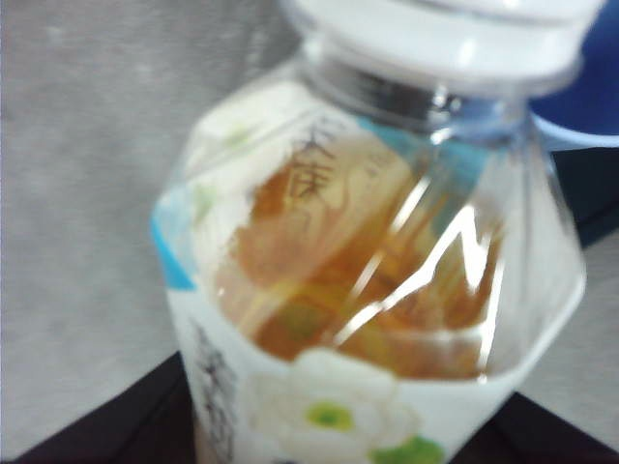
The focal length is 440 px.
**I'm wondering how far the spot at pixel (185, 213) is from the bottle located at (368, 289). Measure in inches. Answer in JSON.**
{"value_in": 3.4}

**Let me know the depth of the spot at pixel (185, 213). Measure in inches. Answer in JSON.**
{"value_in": 7.4}

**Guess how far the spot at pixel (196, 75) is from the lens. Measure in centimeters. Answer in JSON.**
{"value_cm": 30.0}

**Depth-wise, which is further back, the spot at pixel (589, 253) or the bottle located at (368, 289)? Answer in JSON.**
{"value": "spot at pixel (589, 253)"}

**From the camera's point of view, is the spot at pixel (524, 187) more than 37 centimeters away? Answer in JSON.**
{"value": false}

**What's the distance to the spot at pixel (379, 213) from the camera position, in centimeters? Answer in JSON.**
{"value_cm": 17.5}

